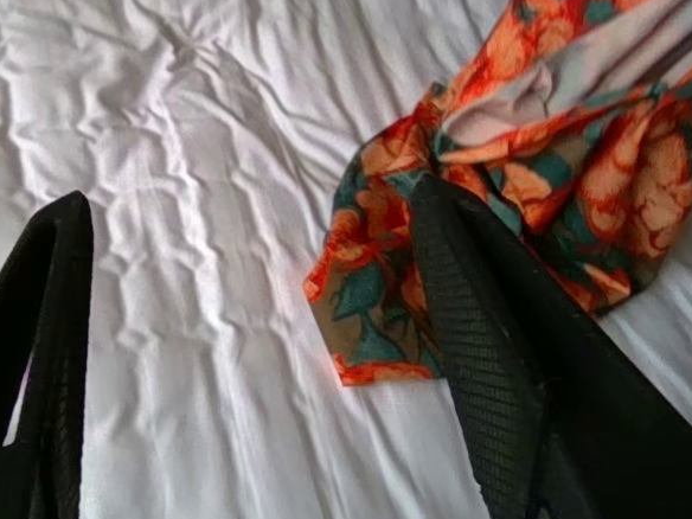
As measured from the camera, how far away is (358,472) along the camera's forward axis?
0.595m

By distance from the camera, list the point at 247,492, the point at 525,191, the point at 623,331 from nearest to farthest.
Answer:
the point at 247,492 < the point at 525,191 < the point at 623,331

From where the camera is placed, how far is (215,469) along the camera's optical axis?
0.551 meters

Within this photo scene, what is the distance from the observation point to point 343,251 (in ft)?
2.002

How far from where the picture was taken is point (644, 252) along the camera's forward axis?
68.0 centimetres

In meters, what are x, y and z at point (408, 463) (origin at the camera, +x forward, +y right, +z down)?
(0.614, 0.043, 0.157)

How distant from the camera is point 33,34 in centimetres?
64.2

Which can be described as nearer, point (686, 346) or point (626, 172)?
point (626, 172)

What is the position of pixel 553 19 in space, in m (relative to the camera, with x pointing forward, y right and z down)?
(0.599, 0.147, -0.176)

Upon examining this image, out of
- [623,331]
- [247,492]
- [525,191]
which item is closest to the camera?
[247,492]

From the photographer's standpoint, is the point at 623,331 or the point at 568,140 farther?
the point at 623,331

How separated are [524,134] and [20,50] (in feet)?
1.389

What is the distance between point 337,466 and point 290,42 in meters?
0.401

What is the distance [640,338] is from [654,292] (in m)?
0.050

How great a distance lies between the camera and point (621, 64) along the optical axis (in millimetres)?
578

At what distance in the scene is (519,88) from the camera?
1.955 feet

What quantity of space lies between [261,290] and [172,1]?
0.997 feet

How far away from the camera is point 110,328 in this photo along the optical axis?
22.17 inches

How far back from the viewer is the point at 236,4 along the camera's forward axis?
2.431 feet

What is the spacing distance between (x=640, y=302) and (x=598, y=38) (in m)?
0.281

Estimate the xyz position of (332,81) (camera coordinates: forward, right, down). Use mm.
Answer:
(744, -17, -172)

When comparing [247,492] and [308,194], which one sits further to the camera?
[308,194]

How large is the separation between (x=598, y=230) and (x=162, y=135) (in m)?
0.363
